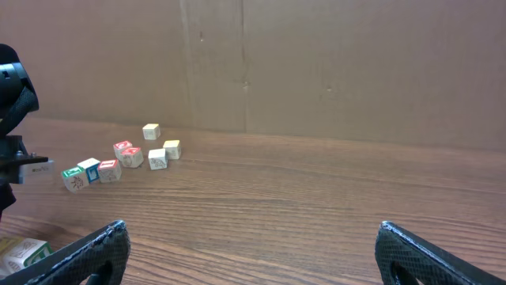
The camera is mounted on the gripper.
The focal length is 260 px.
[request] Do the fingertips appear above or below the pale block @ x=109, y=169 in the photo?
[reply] Below
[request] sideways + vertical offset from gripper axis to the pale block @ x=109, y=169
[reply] Left by 25.4 cm, down by 16.2 cm
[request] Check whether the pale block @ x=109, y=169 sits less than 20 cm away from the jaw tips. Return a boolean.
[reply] False
